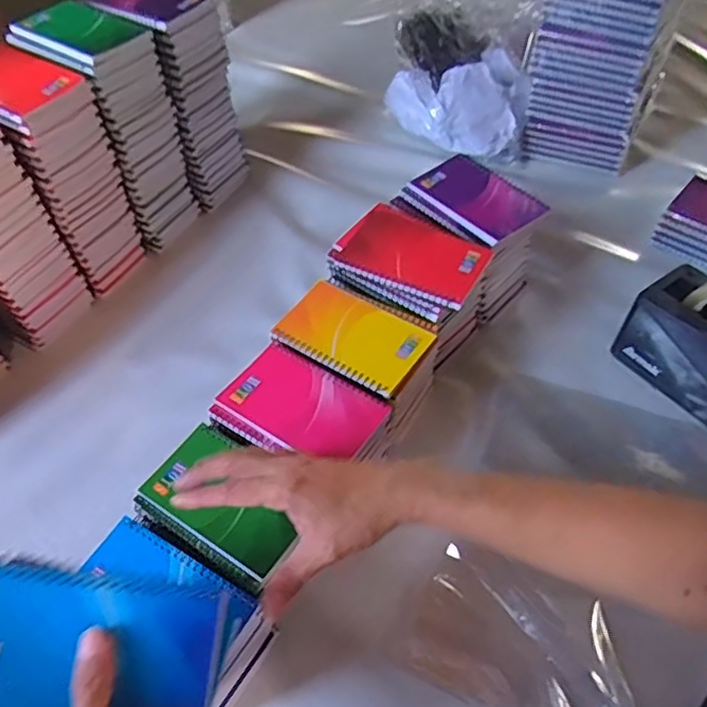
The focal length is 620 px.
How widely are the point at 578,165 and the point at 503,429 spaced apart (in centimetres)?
44.6

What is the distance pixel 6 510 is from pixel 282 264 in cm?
40.8

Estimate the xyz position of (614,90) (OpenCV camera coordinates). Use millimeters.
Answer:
(313, -314, 792)

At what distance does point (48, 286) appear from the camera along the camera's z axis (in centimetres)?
66.5

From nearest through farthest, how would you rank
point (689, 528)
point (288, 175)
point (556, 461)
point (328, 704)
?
point (689, 528) → point (328, 704) → point (556, 461) → point (288, 175)

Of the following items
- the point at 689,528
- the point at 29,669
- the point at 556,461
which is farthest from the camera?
the point at 556,461

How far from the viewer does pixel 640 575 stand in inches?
13.96

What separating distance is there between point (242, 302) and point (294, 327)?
18.6 centimetres

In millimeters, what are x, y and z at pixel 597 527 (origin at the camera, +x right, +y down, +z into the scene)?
(141, 102, 360)

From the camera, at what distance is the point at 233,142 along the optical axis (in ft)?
2.68

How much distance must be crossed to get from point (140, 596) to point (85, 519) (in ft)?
0.82

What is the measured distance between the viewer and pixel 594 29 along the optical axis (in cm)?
75.8

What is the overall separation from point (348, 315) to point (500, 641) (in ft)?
1.01

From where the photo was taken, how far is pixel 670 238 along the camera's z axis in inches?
29.40

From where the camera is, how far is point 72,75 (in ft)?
1.98

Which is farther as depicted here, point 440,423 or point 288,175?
point 288,175

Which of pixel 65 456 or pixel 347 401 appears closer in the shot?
pixel 347 401

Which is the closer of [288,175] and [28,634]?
[28,634]

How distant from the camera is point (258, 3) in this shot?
4.404ft

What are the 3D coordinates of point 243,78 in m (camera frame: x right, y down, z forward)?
(-0.173, -0.424, 0.997)

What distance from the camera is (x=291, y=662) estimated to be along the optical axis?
47.7 centimetres

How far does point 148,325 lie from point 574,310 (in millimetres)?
486

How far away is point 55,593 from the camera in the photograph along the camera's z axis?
32.5 cm
